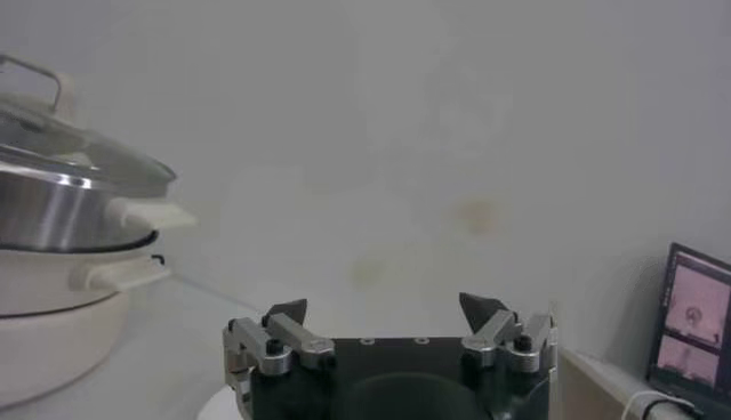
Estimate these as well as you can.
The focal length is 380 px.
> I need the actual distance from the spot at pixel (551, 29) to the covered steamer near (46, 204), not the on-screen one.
30.7 in
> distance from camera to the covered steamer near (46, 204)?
11.1 in
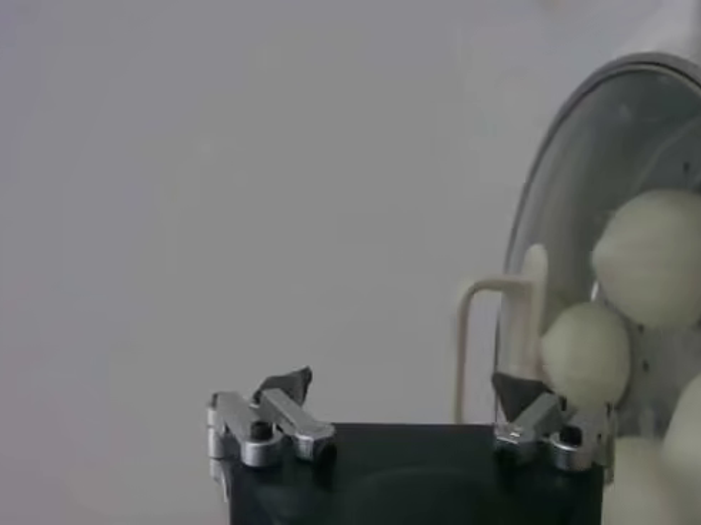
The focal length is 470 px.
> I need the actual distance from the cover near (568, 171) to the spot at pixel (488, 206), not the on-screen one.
10.9 in
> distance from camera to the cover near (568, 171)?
12.0 in
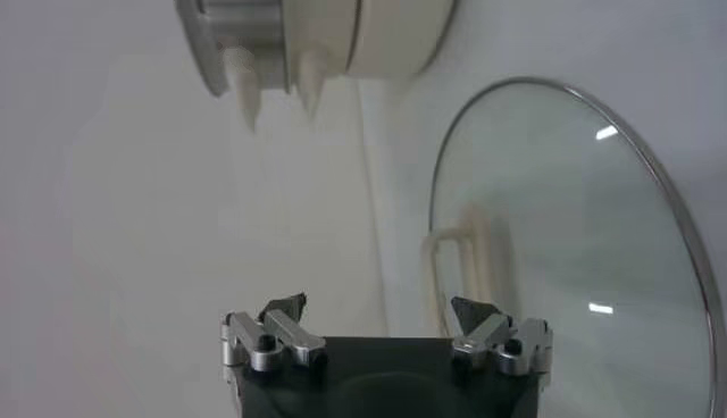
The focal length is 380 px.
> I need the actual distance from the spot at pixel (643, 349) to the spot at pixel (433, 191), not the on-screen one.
10.3 in
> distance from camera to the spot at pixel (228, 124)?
26.1 in
